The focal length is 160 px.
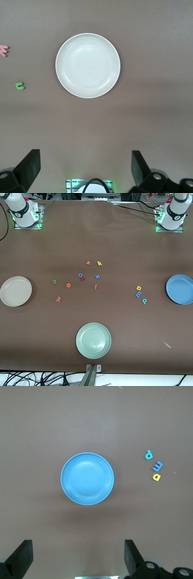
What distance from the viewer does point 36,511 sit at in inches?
24.34

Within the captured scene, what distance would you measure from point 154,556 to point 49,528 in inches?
18.24

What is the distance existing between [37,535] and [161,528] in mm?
514

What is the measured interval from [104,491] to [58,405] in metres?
0.354

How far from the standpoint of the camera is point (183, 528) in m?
0.650

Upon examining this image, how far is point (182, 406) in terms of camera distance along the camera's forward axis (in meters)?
0.571

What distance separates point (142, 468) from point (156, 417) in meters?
0.190

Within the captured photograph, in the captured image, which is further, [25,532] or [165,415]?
[25,532]

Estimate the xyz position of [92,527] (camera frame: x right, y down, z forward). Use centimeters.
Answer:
(-1.6, 18.6, 63.7)

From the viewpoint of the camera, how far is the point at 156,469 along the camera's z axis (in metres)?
0.600

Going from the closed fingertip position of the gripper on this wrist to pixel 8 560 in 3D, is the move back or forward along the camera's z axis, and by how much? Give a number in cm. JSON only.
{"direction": "back", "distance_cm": 5.0}

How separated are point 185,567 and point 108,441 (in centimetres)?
62.6

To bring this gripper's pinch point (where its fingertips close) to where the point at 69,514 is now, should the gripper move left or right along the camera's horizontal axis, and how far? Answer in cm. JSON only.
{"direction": "left", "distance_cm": 9.0}

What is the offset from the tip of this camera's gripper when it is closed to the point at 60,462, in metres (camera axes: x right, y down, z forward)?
(-0.118, -0.138, 0.426)

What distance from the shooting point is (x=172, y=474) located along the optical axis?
611 mm

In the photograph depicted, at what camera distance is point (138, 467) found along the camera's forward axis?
60.2cm

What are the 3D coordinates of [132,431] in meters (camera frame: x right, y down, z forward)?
(0.130, -0.187, 0.579)

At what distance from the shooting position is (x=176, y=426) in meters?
0.581

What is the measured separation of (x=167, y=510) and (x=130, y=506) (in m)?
0.150

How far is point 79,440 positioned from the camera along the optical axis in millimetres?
578

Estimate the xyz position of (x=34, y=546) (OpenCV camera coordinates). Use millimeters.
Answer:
(-266, 273, 644)

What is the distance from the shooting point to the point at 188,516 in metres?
0.642

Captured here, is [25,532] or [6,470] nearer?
[6,470]

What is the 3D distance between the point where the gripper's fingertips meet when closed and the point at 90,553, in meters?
0.547

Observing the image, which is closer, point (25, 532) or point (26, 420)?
point (26, 420)
